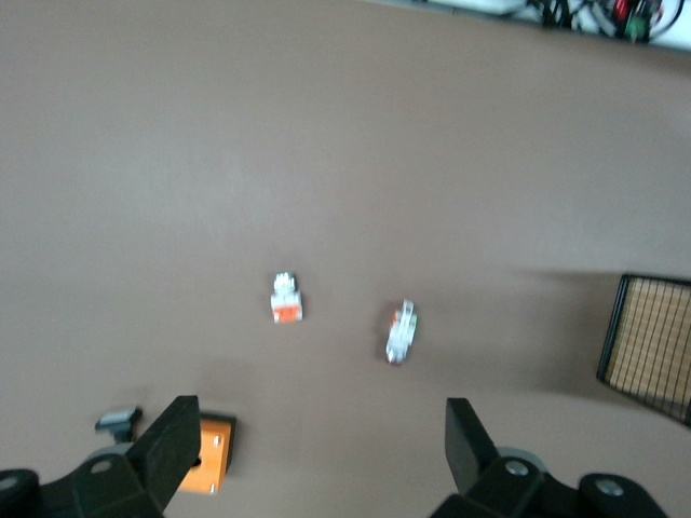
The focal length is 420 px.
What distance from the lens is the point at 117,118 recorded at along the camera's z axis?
0.56 metres

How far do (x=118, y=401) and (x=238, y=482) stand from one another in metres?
0.20

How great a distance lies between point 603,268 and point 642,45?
309 mm

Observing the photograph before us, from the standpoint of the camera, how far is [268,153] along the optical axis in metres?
0.57

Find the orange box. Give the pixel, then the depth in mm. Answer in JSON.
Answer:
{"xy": [212, 458], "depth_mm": 529}

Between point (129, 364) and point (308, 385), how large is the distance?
9.96 inches

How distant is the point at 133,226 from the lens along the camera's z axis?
1.878 ft

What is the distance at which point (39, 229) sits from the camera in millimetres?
571

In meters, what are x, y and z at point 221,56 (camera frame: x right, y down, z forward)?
(-0.172, -0.280, 0.562)

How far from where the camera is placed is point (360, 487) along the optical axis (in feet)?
1.95

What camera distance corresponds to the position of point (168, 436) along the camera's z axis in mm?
126

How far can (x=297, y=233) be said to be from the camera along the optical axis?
1.888 feet

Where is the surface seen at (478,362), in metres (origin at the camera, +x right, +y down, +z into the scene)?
(0.183, 0.139, 0.588)

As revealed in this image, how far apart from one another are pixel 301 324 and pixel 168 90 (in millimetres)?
367

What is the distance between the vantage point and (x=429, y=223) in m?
0.58
